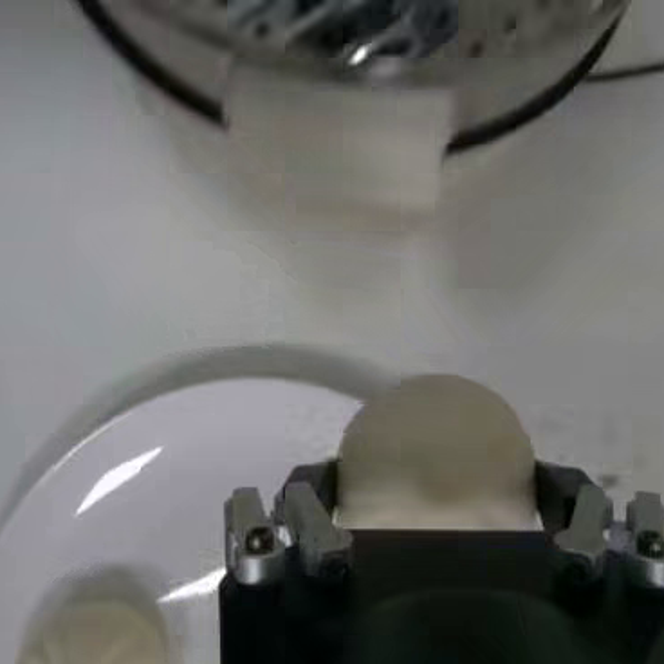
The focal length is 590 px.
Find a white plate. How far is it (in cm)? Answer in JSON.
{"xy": [38, 524], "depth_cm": 34.2}
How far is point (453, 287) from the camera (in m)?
0.422
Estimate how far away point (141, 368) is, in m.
0.384
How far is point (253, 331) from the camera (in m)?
0.398
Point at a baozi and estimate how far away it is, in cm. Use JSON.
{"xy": [433, 453], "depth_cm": 22.0}
